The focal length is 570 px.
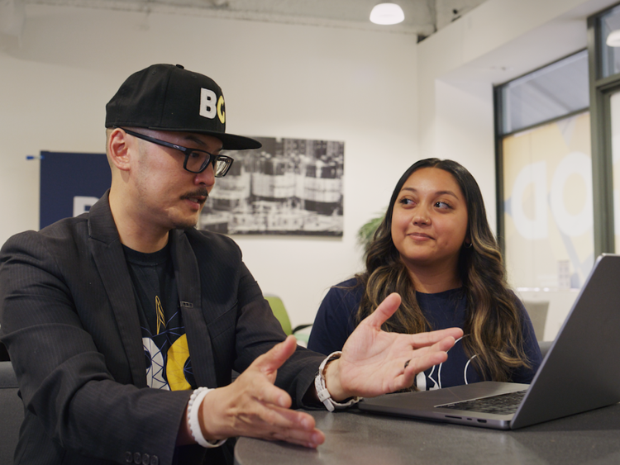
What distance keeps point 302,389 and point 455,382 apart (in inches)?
22.6

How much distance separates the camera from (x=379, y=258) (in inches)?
78.5

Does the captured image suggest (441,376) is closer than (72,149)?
Yes

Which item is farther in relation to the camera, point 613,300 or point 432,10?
point 432,10

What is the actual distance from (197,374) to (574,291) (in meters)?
4.37

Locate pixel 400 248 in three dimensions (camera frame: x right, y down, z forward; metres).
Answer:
(0.30, 0.05, 1.90)

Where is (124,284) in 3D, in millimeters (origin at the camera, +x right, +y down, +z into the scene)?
(-427, 120, 1306)

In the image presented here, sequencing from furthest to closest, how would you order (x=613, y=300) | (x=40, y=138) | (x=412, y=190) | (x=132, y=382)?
(x=40, y=138) → (x=412, y=190) → (x=132, y=382) → (x=613, y=300)

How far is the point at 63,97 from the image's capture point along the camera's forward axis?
5281 mm

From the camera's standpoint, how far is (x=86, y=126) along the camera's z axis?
531 cm

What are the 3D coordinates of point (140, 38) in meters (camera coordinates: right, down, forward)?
(-1.63, -1.87, 5.46)

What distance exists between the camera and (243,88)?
18.6 ft

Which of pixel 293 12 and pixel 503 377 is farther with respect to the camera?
pixel 293 12

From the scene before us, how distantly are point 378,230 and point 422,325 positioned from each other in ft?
1.49

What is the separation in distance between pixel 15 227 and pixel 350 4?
3.94 meters

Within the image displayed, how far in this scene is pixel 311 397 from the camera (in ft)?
3.92

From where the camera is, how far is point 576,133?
5012 mm

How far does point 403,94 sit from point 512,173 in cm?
141

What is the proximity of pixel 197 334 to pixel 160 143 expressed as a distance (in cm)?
48

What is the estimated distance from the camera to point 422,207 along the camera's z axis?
6.23ft

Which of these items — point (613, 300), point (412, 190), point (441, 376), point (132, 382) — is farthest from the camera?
point (412, 190)

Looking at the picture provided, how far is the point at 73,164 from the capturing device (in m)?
5.18

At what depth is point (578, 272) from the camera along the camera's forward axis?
4953mm
